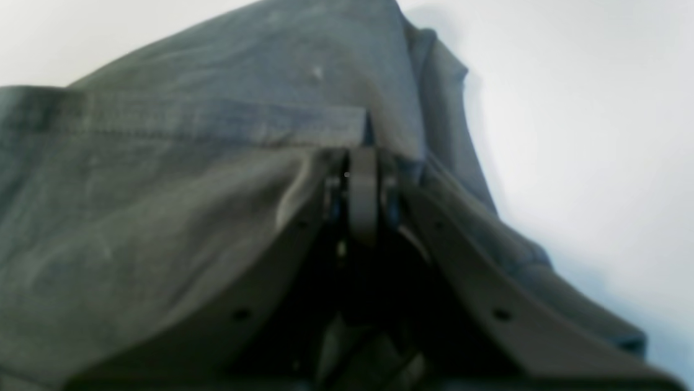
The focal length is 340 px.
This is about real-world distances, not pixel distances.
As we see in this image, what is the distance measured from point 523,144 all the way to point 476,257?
98 millimetres

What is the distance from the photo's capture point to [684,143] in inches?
5.31

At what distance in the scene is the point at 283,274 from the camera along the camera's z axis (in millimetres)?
70

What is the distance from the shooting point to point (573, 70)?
0.153 meters

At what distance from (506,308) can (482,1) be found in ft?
0.564

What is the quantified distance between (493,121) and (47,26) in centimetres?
25.0

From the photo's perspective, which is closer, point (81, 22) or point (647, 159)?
point (647, 159)

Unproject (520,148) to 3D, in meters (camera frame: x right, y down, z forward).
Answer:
(0.077, -0.021, 0.147)

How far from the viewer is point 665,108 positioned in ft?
0.460

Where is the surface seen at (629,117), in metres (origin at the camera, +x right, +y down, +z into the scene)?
(0.126, -0.035, 0.142)

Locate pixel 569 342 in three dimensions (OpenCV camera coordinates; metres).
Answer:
(0.034, 0.023, 0.050)

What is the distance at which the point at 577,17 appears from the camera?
161mm

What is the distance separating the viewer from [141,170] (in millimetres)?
155

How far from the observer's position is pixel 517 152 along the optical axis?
0.481 ft

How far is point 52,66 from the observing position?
0.193 m

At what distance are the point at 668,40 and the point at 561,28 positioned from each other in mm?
48

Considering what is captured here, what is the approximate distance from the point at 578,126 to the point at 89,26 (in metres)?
0.261

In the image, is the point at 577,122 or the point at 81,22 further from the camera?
the point at 81,22

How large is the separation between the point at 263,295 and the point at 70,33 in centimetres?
22.2

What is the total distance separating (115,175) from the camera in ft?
0.512
